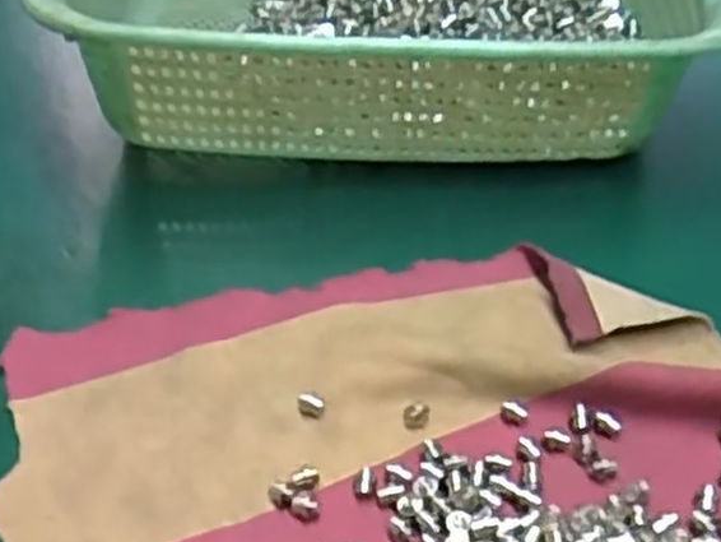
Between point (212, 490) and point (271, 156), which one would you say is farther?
point (271, 156)

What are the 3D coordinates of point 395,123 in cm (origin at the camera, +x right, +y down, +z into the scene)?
(1.4, -6.0, 40.6)

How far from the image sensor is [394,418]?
0.336 meters

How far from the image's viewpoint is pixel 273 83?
395 mm

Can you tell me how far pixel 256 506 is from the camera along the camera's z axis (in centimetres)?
31.2

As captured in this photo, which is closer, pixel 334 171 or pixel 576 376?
pixel 576 376

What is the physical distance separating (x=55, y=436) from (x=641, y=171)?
10.73 inches

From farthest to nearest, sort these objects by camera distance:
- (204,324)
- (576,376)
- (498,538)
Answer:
(204,324)
(576,376)
(498,538)

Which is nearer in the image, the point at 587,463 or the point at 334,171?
the point at 587,463

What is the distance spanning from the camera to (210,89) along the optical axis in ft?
1.319

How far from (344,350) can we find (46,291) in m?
0.127

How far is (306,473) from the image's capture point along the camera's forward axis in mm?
318

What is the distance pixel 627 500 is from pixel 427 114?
0.175 m

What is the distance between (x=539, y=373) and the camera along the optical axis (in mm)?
336

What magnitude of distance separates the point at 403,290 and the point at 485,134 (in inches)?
3.06

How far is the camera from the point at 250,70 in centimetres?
39.0

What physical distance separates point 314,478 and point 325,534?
2.0cm

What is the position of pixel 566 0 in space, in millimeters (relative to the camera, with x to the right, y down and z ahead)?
(100, -131, 484)

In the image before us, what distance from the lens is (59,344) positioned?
0.367 meters

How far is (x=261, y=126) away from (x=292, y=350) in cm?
10.3

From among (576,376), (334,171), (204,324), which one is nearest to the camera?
(576,376)

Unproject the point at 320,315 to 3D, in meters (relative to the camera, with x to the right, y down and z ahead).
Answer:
(-0.015, 0.017, 0.373)

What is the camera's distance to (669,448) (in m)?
0.324
